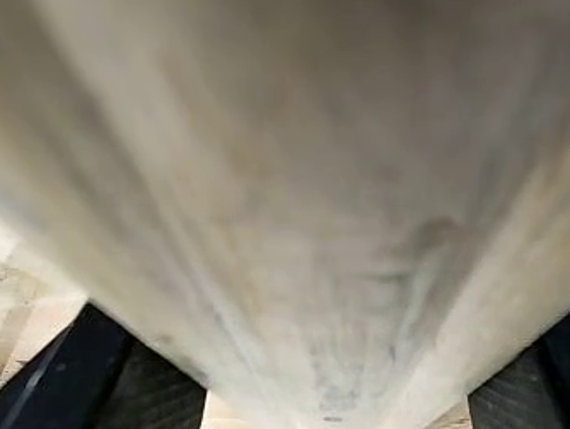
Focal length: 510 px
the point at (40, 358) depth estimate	7 cm
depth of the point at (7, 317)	24 cm
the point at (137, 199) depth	5 cm
